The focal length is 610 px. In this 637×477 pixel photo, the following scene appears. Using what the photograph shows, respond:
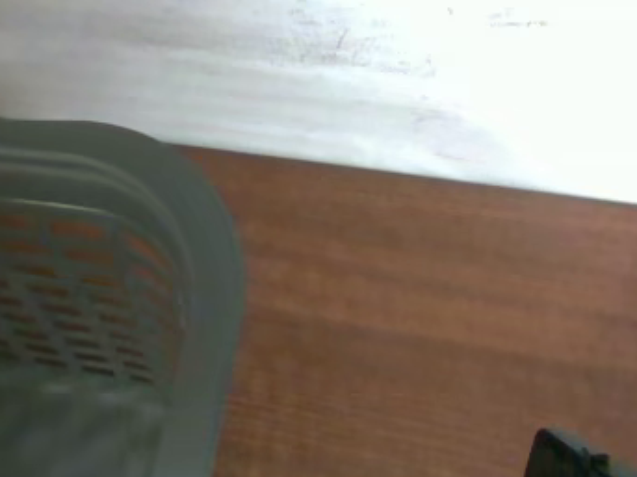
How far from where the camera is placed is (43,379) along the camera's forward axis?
0.412 m

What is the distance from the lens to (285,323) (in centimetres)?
48.5

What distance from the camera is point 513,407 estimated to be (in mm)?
464

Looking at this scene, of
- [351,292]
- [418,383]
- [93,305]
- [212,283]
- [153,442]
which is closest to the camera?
[212,283]

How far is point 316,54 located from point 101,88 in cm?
20.0

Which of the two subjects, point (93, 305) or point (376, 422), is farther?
point (376, 422)

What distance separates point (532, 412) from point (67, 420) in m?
0.337

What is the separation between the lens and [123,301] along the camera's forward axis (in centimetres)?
29.5

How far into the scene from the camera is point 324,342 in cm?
48.0

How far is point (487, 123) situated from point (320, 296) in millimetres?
188

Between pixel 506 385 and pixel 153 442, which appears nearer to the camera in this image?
pixel 153 442

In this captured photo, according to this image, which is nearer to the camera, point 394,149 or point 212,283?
point 212,283

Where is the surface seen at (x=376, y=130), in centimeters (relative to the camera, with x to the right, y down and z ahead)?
(4.6, -9.0, 52.1)

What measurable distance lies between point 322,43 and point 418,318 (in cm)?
22.4

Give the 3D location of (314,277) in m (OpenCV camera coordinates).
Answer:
(-0.005, 0.033, 0.507)

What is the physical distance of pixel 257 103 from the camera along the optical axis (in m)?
0.510

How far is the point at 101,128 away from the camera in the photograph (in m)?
0.219

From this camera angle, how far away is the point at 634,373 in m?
0.481

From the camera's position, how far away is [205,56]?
0.472 m

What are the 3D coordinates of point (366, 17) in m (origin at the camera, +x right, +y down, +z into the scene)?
(0.031, -0.150, 0.421)

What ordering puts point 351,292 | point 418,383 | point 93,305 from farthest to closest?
point 351,292
point 418,383
point 93,305

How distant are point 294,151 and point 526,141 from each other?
0.194 meters

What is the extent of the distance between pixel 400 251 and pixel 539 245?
115 mm
